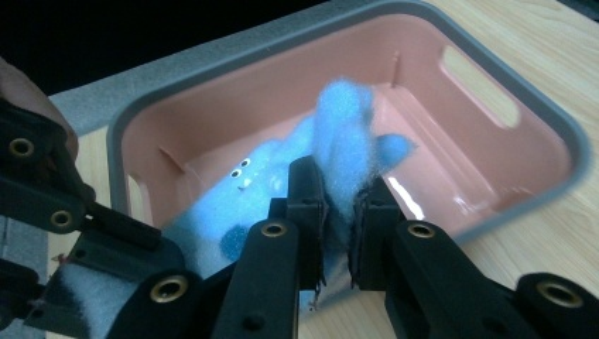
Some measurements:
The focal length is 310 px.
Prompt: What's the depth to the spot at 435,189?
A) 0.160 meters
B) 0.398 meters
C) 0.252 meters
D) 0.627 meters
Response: C)

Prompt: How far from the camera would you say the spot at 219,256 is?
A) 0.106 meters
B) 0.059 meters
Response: A)

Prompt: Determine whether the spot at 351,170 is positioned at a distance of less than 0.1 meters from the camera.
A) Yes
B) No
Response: A)

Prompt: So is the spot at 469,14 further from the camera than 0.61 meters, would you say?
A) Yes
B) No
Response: B)

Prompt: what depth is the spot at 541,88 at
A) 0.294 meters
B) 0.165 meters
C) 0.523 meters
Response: A)

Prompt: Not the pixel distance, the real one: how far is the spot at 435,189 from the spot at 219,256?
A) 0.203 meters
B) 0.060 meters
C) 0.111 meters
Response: A)

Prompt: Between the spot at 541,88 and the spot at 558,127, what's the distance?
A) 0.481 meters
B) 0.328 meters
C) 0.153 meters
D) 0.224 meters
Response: C)

